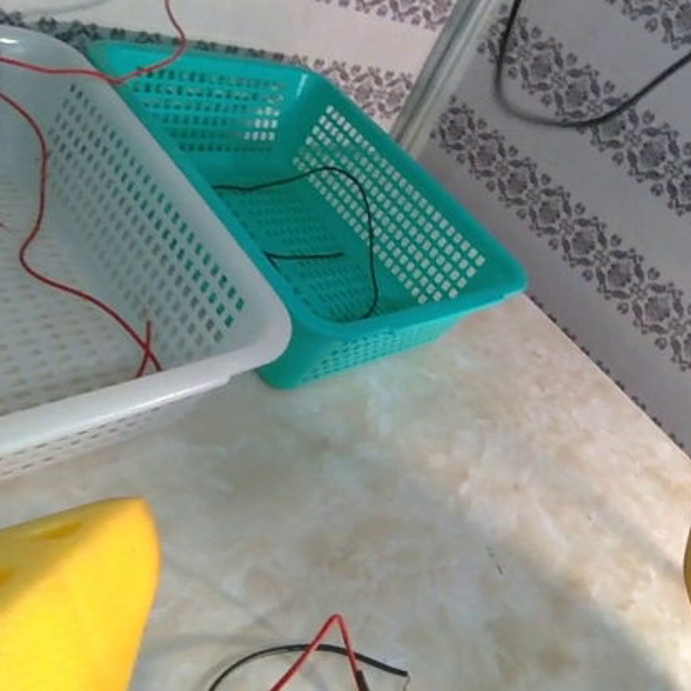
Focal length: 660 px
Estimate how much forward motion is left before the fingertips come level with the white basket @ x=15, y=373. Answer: Looking down the gripper's axis, the fingertips are behind the white basket @ x=15, y=373 by 259 mm.
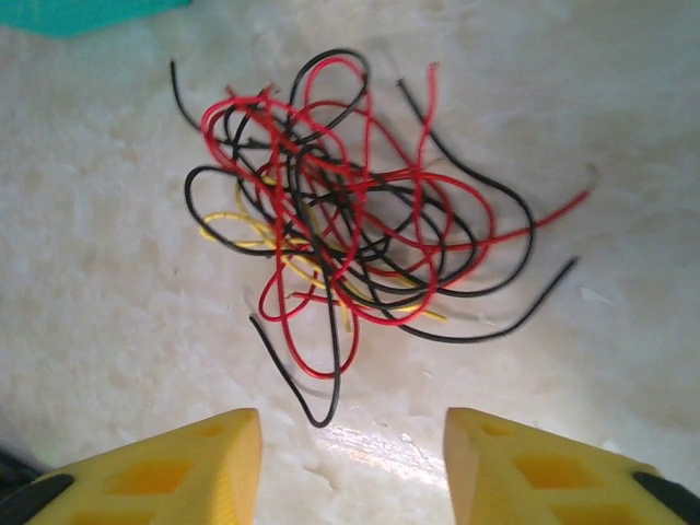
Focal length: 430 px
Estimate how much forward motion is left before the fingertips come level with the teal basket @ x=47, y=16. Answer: Looking down the gripper's axis, the fingertips are behind the teal basket @ x=47, y=16 by 349 mm.
